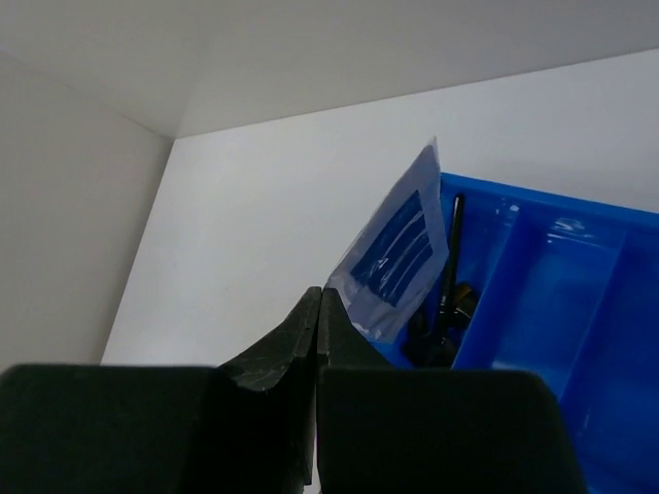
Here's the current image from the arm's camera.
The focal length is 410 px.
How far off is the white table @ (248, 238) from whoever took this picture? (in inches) Approximately 25.7 inches
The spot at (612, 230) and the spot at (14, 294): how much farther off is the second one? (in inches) Approximately 15.7 inches
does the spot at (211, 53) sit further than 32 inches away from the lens No
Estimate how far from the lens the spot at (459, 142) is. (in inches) Approximately 19.1 inches
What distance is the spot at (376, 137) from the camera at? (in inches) Approximately 22.2 inches
